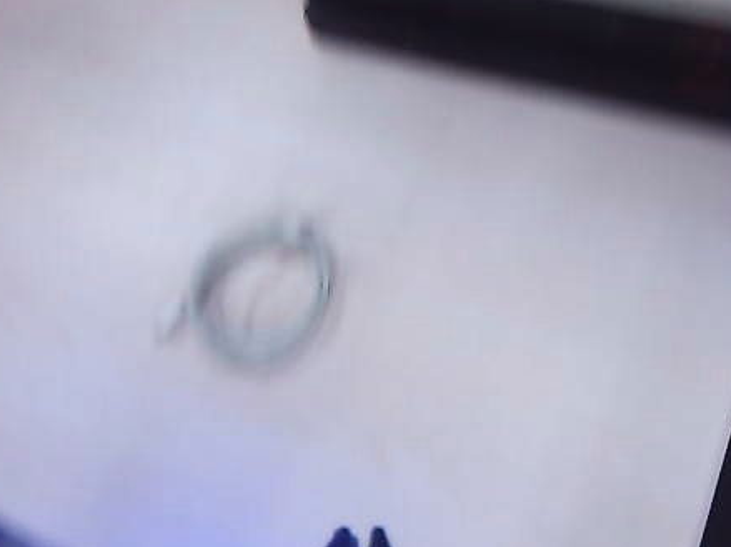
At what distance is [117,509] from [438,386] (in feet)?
0.575

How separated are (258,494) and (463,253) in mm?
157

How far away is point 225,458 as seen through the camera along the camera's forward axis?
0.394m

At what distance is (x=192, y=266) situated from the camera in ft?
1.439

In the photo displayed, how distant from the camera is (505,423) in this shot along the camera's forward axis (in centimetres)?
35.6

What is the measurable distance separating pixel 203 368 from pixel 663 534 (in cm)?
24.1

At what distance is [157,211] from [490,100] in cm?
20.5

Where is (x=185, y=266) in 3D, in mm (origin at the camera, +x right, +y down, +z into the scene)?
(-101, -4, 440)

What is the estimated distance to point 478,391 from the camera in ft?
1.196

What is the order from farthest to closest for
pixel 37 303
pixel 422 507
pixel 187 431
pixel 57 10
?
pixel 57 10
pixel 37 303
pixel 187 431
pixel 422 507

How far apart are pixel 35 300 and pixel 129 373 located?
0.082m

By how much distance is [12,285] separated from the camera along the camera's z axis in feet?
1.551

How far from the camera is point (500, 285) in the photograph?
0.379m

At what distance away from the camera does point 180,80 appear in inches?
19.25

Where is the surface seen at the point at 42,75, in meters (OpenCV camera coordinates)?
(-0.214, -0.132, 0.526)

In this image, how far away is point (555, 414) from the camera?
0.350m

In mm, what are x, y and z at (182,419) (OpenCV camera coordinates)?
(-94, 76, 409)

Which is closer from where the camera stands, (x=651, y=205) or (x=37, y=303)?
(x=651, y=205)

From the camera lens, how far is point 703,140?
1.216 feet

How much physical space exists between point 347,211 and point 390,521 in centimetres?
16.4

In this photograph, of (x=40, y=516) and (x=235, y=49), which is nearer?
(x=40, y=516)

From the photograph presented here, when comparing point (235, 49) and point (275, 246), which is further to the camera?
point (235, 49)

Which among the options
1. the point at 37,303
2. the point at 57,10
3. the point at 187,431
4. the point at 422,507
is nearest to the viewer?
the point at 422,507
